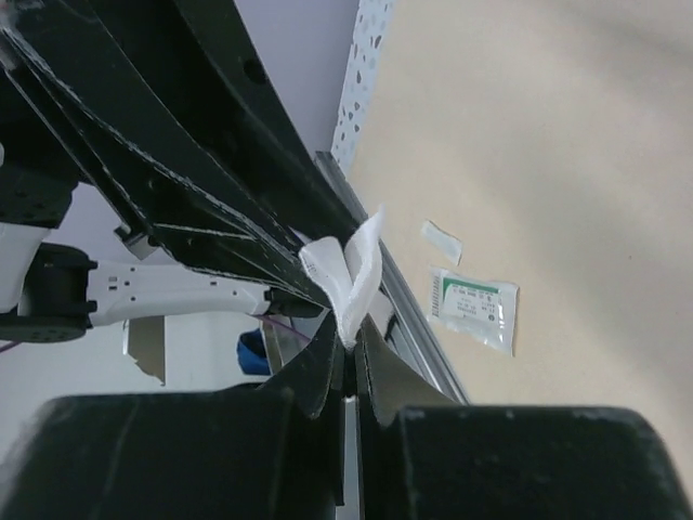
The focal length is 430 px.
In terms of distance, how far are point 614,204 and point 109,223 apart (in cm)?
72.1

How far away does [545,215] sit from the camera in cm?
30.4

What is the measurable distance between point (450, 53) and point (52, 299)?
0.451m

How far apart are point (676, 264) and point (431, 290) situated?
0.244 m

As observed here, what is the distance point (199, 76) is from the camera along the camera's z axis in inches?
5.22

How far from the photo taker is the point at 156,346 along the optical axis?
1.097 metres

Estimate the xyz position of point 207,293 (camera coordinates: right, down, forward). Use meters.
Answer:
(-0.171, 0.030, 0.493)

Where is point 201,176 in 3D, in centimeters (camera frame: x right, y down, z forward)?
(-4.9, -2.9, 13.5)

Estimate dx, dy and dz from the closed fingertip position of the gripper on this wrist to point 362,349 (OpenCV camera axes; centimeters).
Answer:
(0.3, 0.2, -4.6)

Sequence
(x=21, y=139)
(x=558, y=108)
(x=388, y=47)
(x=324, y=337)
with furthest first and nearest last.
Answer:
(x=388, y=47) → (x=558, y=108) → (x=21, y=139) → (x=324, y=337)

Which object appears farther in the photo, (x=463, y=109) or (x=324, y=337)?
(x=463, y=109)

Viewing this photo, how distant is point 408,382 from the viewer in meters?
0.083

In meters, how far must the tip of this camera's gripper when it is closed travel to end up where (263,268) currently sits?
0.042

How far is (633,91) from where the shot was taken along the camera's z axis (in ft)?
0.781

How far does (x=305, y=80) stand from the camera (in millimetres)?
682

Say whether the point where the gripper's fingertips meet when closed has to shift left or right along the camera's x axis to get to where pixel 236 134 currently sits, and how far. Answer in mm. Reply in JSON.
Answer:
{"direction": "left", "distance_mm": 37}

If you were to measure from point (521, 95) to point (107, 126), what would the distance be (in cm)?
29.1

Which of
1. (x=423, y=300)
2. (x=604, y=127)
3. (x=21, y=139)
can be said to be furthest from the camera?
(x=423, y=300)

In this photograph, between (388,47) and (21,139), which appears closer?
(21,139)

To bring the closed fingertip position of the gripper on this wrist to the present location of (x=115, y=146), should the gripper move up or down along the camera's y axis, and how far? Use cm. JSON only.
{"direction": "up", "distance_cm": 5.8}

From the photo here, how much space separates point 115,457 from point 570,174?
308 mm

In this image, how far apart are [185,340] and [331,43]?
92.48 inches

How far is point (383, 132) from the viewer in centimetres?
53.7

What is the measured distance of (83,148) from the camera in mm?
144

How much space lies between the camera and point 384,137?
53.4 centimetres

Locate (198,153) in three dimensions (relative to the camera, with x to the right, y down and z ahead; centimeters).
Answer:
(-4.9, -3.6, 13.3)

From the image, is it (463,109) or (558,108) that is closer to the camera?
(558,108)
